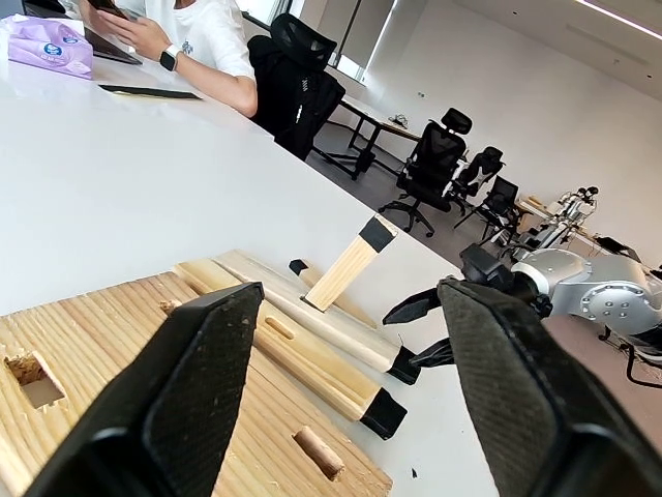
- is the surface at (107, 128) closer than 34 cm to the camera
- No.
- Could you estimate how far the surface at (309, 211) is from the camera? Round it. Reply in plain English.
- Measured from the camera, the surface at (309, 211) is 55 cm away.
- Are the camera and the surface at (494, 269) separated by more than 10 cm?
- Yes.
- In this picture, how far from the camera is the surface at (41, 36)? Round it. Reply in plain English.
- Seen from the camera, the surface at (41, 36) lies at a depth of 49 cm.
